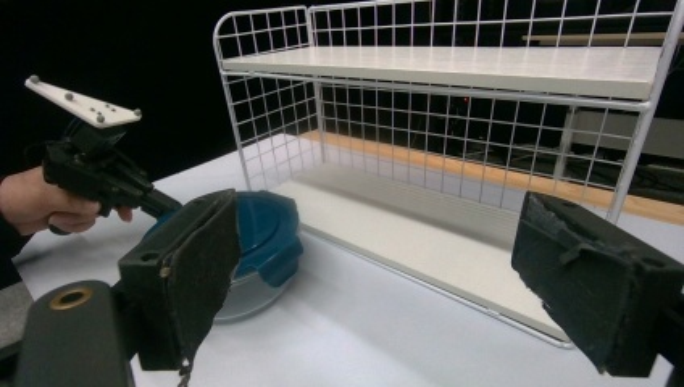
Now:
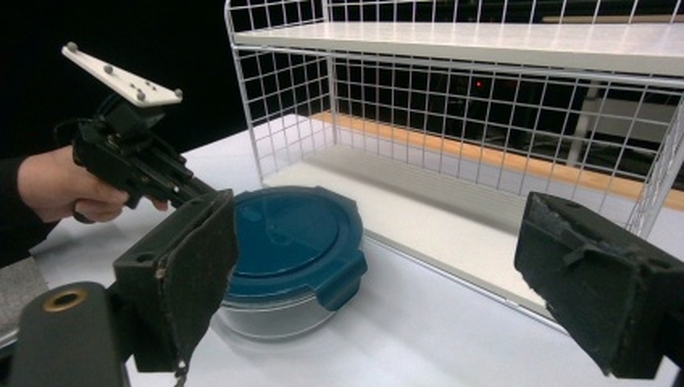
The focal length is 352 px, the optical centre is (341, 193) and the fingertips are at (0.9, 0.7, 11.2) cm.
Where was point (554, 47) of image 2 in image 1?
[521, 72]
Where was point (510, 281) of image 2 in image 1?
[492, 291]
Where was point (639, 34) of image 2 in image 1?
[596, 58]
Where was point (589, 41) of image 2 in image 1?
[553, 65]
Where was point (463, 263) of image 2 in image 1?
[446, 275]
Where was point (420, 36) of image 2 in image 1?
[397, 61]
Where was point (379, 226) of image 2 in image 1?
[365, 241]
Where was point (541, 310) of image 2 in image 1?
[521, 317]
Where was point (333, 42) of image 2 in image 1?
[316, 68]
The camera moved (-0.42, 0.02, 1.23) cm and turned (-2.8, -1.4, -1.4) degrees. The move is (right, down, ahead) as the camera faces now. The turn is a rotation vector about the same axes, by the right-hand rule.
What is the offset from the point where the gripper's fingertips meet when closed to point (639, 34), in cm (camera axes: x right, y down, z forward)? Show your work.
Same point in image 1: (596, 58)
Lens distortion: small
With the camera's turn undone = (596, 58) rotated by (2.8, 1.4, 1.4) degrees = (618, 42)
Parallax in x = 618 − 639 = -21 px
Pixels from centre = 618 − 341 = 277 px
Depth = (focal length × move right − pixels from centre × move ahead) / parallax = (352 × (-0.42) − 277 × 1.23) / (-21) = (-147.84 − 340.71) / (-21) = -488.55 / (-21) = 23.3 cm
Right of the camera ≈ 19.9 cm
Down from the camera ≈ -10.6 cm
From the fingertips = (right, down, depth) − fingertips = (19.9, -10.6, 23.3) − (0.9, 0.7, 11.2) = (19.0, -11.3, 12.1) cm
Between the fingers? no
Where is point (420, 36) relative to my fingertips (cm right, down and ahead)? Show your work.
Same point in image 1: (397, 61)
Lens distortion: small
With the camera's turn undone = (397, 61) rotated by (2.8, 1.4, 1.4) degrees = (411, 42)
Parallax in x = 411 − 420 = -9 px, too small to triangulate
Depth by eye ≈ 29.2 cm
Right of the camera = (x − centre x) × depth / focal length = (420 − 341) × 29.2 / 352 = 6.6 cm
Down from the camera = (y − centre y) × depth / focal length = (36 − 193) × 29.2 / 352 = -13.0 cm
From the fingertips = (right, down, depth) − fingertips = (6.6, -13.0, 29.2) − (0.9, 0.7, 11.2) = (5.7, -13.7, 18.0) cm
Between the fingers? no
